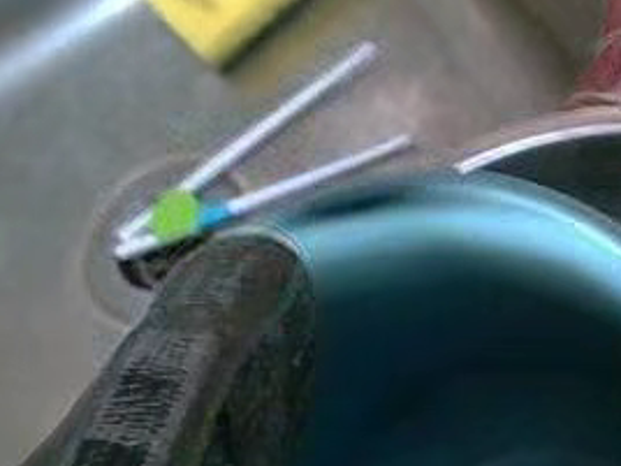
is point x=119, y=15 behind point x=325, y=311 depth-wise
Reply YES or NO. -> YES
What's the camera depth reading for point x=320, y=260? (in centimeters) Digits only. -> 11.6
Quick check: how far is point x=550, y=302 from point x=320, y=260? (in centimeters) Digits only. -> 2.9
